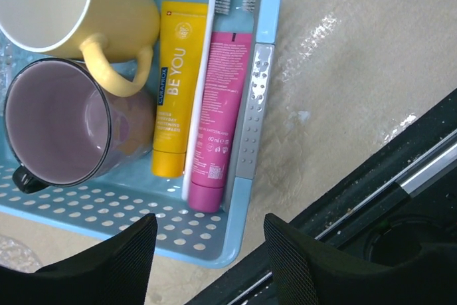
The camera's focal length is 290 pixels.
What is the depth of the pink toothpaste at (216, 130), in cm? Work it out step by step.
True size: about 14.9 cm
Opposite edges: (203, 211), (232, 33)
Size in the image = sqrt((232 - 203)^2 + (211 - 33)^2) = 180 px
Depth = focal length * true size / size in the image = 290 * 14.9 / 180 = 24.0 cm
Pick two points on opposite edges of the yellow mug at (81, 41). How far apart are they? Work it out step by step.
True size: about 10.2 cm
Opposite edges: (12, 41), (155, 41)
Size in the image = 155 - 12 = 143 px
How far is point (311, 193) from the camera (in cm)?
24.9
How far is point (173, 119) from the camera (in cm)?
23.9
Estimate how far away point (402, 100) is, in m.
0.22
